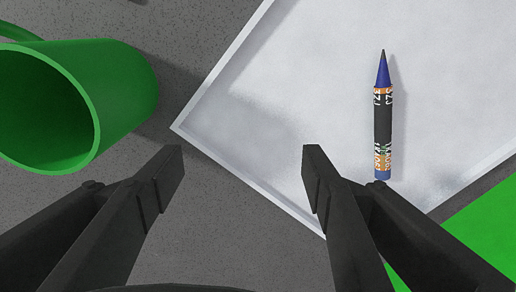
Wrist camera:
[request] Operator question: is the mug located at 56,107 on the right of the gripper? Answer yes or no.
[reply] no
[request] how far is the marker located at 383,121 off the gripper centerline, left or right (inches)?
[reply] About 4.2 in right.
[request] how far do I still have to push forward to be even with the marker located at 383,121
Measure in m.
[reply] Estimated 0.065 m.
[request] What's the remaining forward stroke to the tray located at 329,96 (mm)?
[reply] About 78 mm along the axis.
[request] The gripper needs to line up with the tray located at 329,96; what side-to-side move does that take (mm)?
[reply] Roughly 67 mm right for the tray located at 329,96.
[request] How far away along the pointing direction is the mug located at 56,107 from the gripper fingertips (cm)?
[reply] About 5.6 cm.
